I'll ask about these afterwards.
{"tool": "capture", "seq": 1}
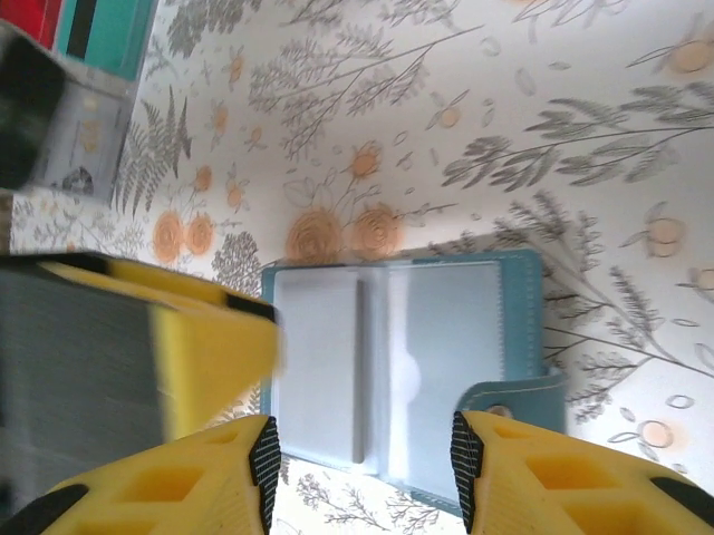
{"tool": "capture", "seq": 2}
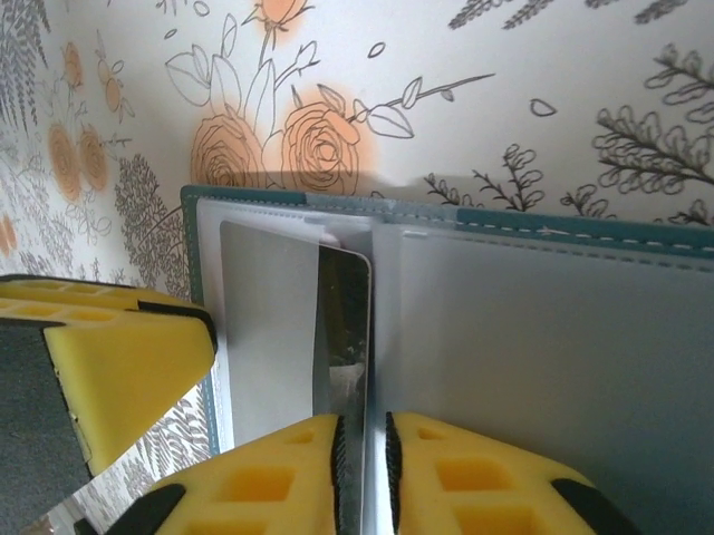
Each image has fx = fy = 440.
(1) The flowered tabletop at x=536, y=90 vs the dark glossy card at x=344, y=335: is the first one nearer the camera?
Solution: Yes
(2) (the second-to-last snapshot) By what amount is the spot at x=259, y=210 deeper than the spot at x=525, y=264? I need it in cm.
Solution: Roughly 10.8 cm.
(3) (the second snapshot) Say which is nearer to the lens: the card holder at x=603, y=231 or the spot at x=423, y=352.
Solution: Should be the card holder at x=603, y=231.
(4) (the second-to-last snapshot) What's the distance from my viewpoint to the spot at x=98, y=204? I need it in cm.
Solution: It's about 39.8 cm away.
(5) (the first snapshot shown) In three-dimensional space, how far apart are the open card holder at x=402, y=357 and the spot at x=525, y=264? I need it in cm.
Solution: The distance is about 6.9 cm.
